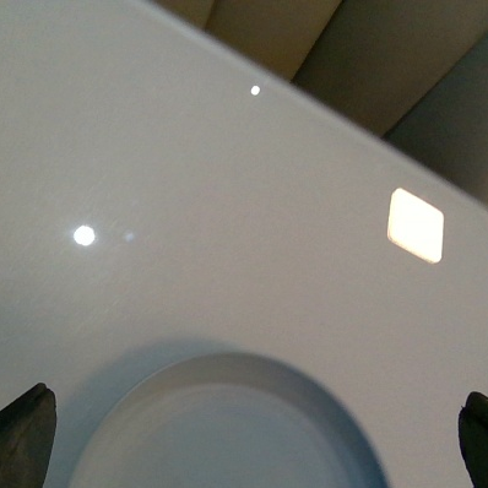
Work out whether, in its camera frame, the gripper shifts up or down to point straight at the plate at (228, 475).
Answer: down
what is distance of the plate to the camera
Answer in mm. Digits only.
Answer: 277
